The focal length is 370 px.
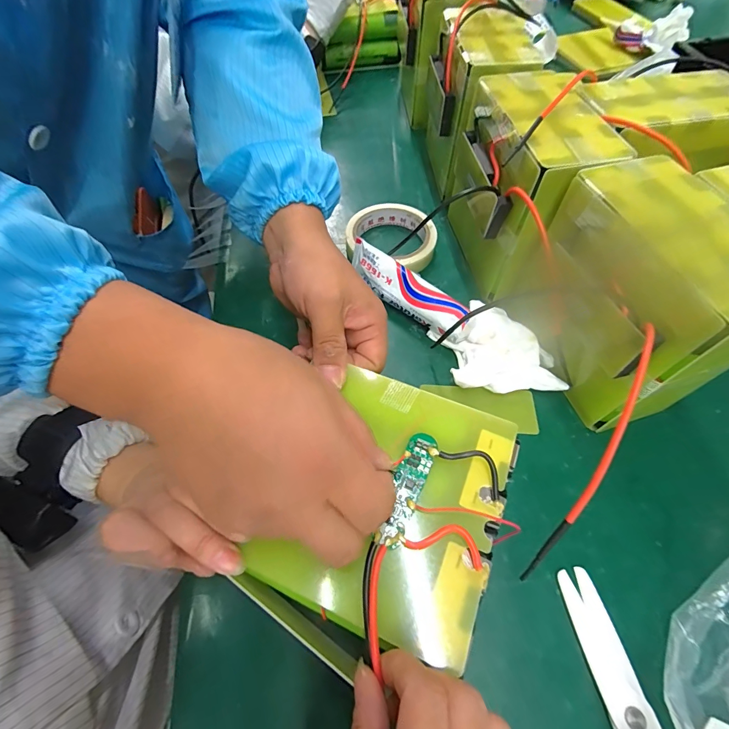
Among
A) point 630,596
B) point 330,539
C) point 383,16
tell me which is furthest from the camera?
point 383,16

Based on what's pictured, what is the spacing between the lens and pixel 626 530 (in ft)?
0.874

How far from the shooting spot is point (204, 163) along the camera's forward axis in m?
0.307

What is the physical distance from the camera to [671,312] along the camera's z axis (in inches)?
8.20

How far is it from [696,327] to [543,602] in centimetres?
19.2

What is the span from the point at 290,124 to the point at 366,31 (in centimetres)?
50.2

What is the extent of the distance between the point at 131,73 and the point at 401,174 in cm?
30.9

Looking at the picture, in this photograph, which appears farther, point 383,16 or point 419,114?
point 383,16

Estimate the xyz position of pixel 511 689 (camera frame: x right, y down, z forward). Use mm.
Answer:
(88, 194, 221)

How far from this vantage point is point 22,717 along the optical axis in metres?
0.174

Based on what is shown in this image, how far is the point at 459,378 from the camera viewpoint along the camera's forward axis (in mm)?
315

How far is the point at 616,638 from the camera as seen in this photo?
0.230 meters

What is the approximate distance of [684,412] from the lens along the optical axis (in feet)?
1.025

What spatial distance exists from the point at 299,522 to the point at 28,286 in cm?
13.4

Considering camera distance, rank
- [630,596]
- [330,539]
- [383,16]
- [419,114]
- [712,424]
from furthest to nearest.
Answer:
[383,16]
[419,114]
[712,424]
[630,596]
[330,539]

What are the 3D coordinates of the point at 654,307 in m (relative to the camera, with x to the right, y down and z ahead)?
(0.170, -0.034, 0.217)

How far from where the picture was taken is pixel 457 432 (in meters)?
0.229

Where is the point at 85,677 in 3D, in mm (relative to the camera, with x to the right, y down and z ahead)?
(-160, 180, 212)

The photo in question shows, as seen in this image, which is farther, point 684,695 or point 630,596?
point 630,596

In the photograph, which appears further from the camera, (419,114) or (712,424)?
(419,114)

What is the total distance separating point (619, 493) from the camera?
0.279m

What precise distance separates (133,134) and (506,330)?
38.8cm

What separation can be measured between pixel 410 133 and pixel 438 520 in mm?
556
